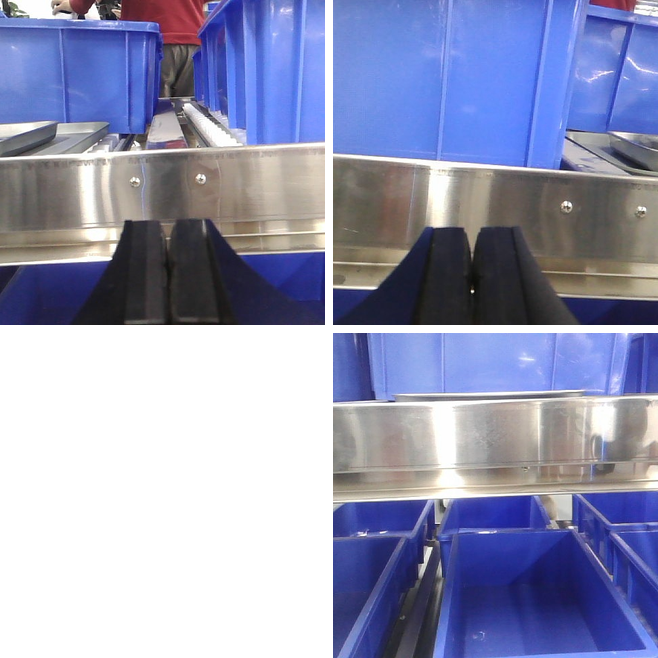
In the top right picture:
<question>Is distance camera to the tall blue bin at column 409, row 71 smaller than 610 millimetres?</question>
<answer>Yes.</answer>
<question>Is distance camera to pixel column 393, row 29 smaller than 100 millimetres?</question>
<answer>No.</answer>
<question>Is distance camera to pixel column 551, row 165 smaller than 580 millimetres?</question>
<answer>Yes.</answer>
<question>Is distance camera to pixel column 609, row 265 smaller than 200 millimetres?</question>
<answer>No.</answer>
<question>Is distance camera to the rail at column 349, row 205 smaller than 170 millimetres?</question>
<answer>No.</answer>
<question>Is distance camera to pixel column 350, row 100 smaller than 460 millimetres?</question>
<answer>Yes.</answer>
